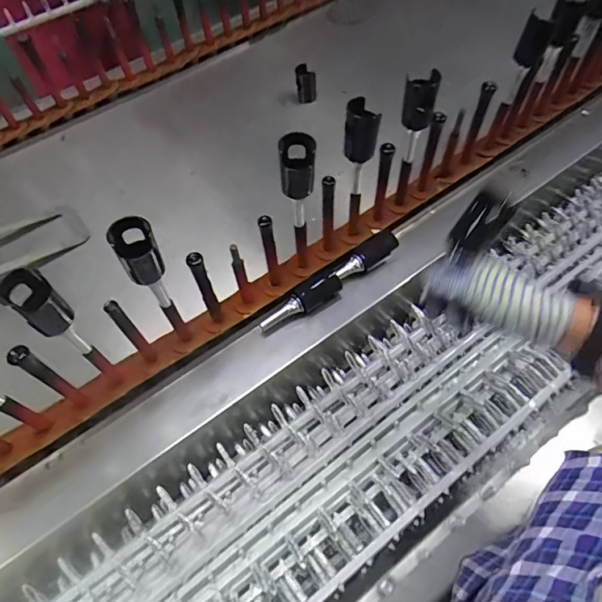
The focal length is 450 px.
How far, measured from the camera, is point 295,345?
26.75 inches

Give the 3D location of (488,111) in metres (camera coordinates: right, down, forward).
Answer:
(0.300, -0.303, 0.713)

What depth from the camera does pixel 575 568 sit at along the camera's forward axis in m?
0.25

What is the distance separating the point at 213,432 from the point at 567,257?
0.67 metres

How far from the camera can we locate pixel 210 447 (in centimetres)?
66.1

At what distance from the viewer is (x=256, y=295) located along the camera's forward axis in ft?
2.13

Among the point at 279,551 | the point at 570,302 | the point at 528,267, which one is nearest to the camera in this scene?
the point at 570,302

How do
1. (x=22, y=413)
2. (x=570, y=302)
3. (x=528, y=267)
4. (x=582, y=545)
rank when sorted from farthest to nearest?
(x=528, y=267), (x=22, y=413), (x=570, y=302), (x=582, y=545)

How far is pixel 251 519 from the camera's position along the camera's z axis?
60.3 centimetres

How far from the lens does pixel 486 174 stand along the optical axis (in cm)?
80.2

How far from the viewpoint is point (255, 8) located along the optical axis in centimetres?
97.0

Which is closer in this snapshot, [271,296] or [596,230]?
[271,296]

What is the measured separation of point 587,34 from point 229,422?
0.85 metres

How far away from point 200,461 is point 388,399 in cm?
29.9

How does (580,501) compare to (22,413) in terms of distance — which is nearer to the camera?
(580,501)

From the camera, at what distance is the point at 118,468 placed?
727 mm

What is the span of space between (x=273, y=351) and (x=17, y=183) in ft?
2.26

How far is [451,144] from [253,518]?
0.65 m

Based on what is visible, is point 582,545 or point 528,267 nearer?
point 582,545

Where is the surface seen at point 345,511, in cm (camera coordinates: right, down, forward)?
(6.0, 28.9, 61.2)

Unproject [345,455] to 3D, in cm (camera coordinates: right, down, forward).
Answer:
(6.3, 22.3, 64.4)

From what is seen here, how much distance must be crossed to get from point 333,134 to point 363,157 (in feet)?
1.27

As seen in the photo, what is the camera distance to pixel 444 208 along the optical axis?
30.74 inches
